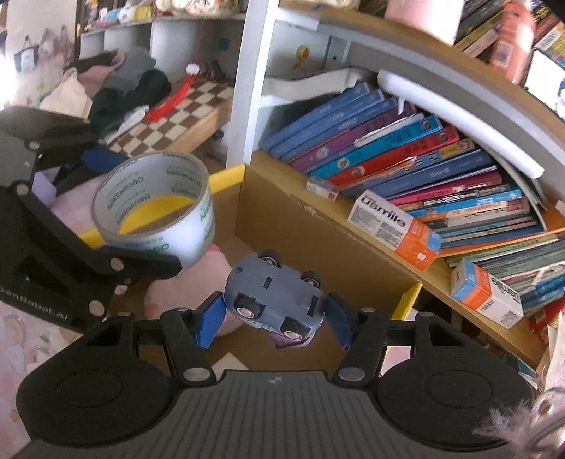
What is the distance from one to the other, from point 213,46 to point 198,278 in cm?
75.3

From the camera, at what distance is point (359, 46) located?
0.440 meters

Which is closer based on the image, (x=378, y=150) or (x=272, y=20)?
(x=272, y=20)

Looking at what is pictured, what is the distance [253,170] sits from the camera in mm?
297

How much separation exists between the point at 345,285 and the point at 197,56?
0.751 meters

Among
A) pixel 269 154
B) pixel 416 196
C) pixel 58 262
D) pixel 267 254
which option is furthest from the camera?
pixel 269 154

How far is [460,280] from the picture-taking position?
304mm

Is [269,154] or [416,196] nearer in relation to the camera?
[416,196]

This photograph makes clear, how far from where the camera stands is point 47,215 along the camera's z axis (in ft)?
0.282

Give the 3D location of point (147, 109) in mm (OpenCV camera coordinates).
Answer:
(-249, -248, 434)

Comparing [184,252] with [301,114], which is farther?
[301,114]

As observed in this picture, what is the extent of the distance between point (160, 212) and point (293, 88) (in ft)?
0.852

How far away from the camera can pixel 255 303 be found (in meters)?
0.127

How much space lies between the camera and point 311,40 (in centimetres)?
41.9

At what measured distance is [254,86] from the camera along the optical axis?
0.335 metres

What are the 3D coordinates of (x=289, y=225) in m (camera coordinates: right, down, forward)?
(0.017, -0.011, 0.293)

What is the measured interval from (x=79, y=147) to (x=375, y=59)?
549mm

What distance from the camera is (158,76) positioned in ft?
1.619

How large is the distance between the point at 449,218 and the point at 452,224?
0.011m

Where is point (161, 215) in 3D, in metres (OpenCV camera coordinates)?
(-0.112, -0.019, 0.246)

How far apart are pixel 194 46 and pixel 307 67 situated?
387 mm

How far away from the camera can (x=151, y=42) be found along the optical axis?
0.496m

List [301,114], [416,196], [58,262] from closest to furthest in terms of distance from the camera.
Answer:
[58,262] < [416,196] < [301,114]
